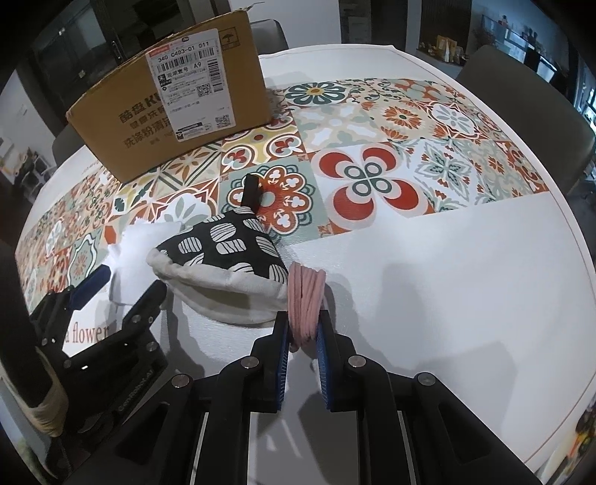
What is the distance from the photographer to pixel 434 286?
14.3cm

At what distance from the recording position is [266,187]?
19.7 cm

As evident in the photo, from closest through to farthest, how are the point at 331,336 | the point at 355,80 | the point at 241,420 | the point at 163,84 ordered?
the point at 241,420, the point at 331,336, the point at 163,84, the point at 355,80

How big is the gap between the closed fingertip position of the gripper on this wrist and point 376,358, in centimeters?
5.3

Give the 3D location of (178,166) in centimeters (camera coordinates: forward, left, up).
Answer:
(23.5, 14.9, 11.0)

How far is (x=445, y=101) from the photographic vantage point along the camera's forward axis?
251 millimetres

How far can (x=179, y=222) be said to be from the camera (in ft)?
0.632

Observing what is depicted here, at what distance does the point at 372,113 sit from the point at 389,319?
0.243 metres

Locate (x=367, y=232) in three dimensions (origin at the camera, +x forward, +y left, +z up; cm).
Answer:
(16.7, -5.0, 1.9)

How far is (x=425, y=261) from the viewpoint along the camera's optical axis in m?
0.152

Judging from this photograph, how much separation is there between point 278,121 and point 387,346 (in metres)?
0.264

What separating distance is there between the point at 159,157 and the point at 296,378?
28.7 centimetres

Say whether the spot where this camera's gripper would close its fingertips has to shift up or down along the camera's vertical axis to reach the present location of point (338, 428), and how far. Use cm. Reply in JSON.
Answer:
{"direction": "down", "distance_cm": 7.0}

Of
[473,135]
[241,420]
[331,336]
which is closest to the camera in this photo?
[241,420]

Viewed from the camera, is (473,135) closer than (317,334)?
No

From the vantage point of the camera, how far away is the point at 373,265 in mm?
156

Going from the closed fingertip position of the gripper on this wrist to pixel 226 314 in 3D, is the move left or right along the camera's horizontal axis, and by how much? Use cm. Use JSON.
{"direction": "left", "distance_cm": 5.0}

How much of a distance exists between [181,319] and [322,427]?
126 millimetres

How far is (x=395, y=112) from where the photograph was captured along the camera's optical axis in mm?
236

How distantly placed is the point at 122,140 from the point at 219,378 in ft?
0.927

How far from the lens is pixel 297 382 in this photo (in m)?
0.129

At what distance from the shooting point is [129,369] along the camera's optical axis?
89 mm

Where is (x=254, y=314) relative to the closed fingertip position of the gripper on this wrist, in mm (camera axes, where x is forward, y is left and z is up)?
(5, 30, 2)

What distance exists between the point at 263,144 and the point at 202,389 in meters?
0.233

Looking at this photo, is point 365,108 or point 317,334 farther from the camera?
point 365,108

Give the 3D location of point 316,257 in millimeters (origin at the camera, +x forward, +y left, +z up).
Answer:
(163, -11, 0)

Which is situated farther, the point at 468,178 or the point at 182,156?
the point at 182,156
